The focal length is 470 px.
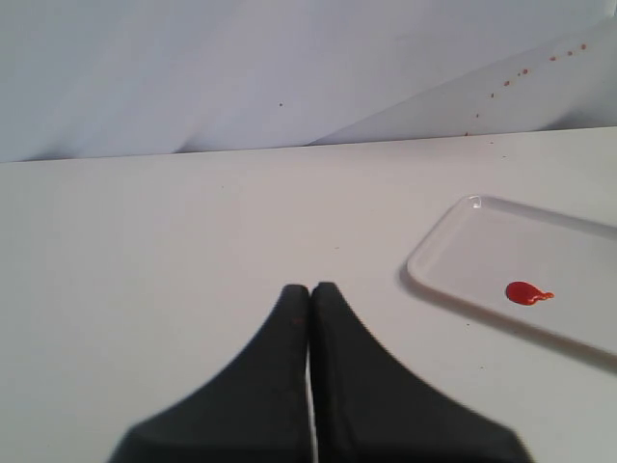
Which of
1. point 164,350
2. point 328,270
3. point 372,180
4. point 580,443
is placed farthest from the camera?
point 372,180

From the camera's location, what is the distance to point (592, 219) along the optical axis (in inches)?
19.26

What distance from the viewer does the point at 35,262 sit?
1.562ft

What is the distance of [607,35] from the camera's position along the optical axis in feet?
2.19

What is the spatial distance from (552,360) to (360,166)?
36.0 cm

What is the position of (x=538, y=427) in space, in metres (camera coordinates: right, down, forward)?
(0.145, 0.136, 0.300)

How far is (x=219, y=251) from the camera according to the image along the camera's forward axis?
48.2 cm

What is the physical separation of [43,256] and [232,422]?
0.49 m

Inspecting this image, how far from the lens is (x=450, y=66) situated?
2.185 ft

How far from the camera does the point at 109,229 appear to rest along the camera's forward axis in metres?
0.53

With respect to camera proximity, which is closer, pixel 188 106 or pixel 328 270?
pixel 328 270

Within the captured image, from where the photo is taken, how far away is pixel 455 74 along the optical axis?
674mm

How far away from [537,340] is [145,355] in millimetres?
298

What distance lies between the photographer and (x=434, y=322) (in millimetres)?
383

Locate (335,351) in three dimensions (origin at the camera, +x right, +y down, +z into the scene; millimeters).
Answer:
(5, 26, 86)

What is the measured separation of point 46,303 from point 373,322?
0.28 meters

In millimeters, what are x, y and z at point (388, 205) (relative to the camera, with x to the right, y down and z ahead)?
(94, -5, 548)

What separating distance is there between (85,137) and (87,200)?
0.13m

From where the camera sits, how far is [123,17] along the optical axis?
586 mm

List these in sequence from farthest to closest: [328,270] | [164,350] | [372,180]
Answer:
[372,180] > [328,270] > [164,350]

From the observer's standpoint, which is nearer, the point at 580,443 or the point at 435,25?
the point at 580,443

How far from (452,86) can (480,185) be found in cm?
17.7

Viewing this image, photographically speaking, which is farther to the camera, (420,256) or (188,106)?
(188,106)
